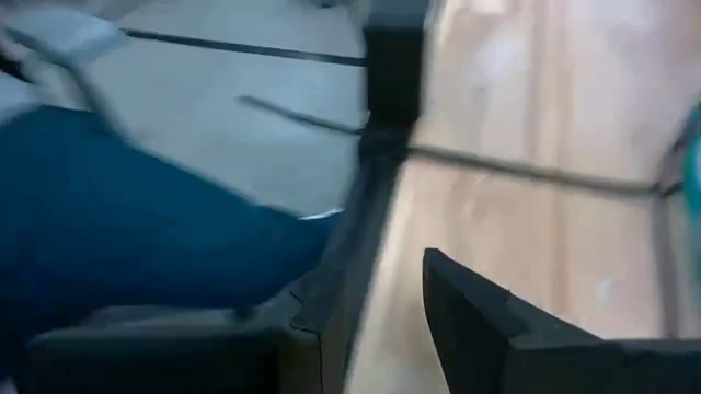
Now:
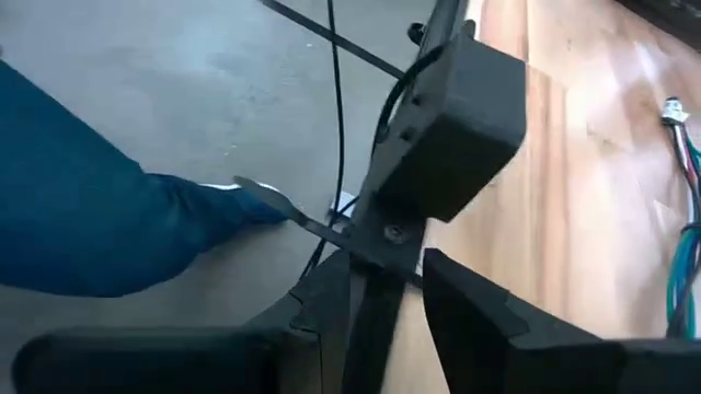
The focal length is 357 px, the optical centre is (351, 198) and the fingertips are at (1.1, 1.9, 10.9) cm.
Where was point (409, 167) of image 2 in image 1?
[374, 80]
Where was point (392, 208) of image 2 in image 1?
[376, 123]
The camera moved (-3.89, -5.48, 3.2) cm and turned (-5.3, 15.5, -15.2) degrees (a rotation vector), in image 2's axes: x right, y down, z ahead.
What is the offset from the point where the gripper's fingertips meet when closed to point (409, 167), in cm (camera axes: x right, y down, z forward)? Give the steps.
Match in image 1: (374, 80)
Lens distortion: small
Corrected for the turn = (374, 80) rotated by (5.3, -15.5, 15.2) degrees = (313, 39)
Shift in y = 39 - 167 = -128 px
Pixels from centre = 39 - 198 = -159 px
Depth = (focal length * move down - pixels from centre * move ahead) / shift = (357 * (-5.48) - (-159) * 3.2) / (-128) = (-1956.36 - (-508.8)) / (-128) = -1447.56 / (-128) = 11.3 cm
Right of the camera = (x - centre x) * depth / focal length = (409 - 351) * 11.3 / 357 = 1.8 cm
Down from the camera = (y - centre y) * depth / focal length = (167 - 198) * 11.3 / 357 = -1.0 cm
From the fingertips = (right, down, depth) - fingertips = (1.8, -1.0, 11.3) - (1.1, 1.9, 10.9) = (0.7, -2.9, 0.4) cm
If I closed now, would that point be between the fingertips? no
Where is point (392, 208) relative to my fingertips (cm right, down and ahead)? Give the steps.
Match in image 1: (376, 123)
Lens distortion: small
Corrected for the turn = (376, 123) rotated by (5.3, -15.5, 15.2) degrees = (303, 84)
Shift in y = 84 - 208 = -124 px
Pixels from centre = 84 - 198 = -114 px
Depth = (focal length * move down - pixels from centre * move ahead) / shift = (357 * (-5.48) - (-114) * 3.2) / (-124) = (-1956.36 - (-364.8)) / (-124) = -1591.56 / (-124) = 12.8 cm
Right of the camera = (x - centre x) * depth / focal length = (392 - 351) * 12.8 / 357 = 1.5 cm
Down from the camera = (y - centre y) * depth / focal length = (208 - 198) * 12.8 / 357 = 0.4 cm
From the fingertips = (right, down, depth) - fingertips = (1.5, 0.4, 12.8) - (1.1, 1.9, 10.9) = (0.4, -1.5, 1.9) cm
If I closed now, would that point be between the fingertips? no
